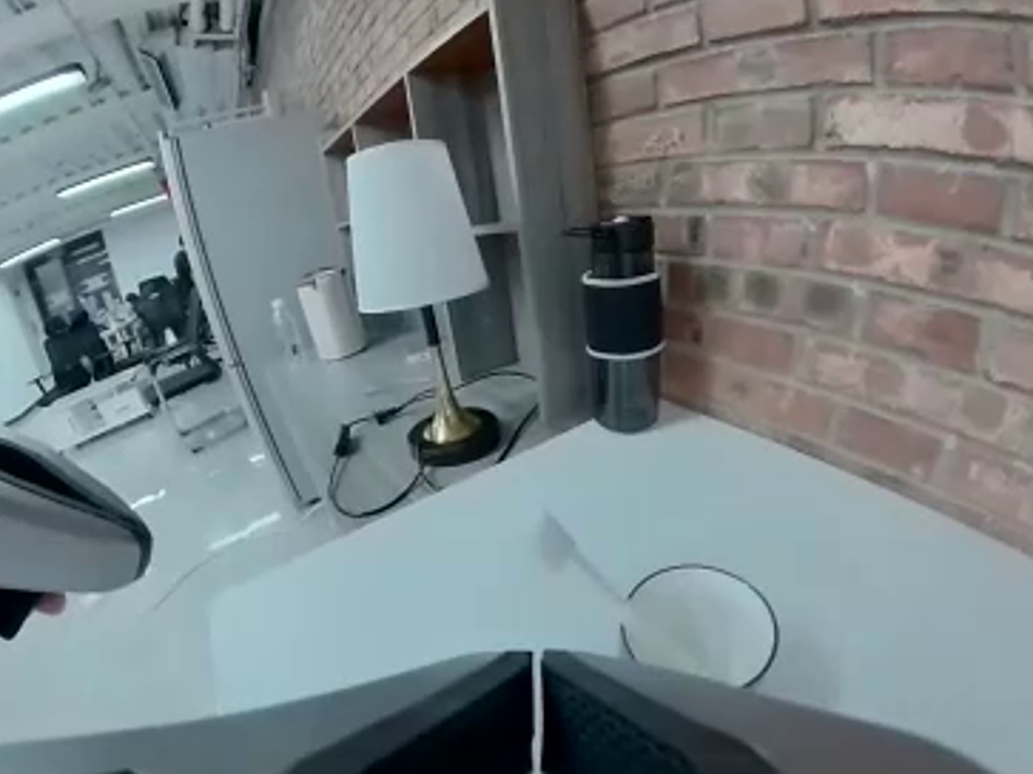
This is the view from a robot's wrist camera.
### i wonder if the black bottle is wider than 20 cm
no

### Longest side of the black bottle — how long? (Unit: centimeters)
24.4 cm

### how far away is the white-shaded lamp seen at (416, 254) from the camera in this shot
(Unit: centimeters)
42.1 cm

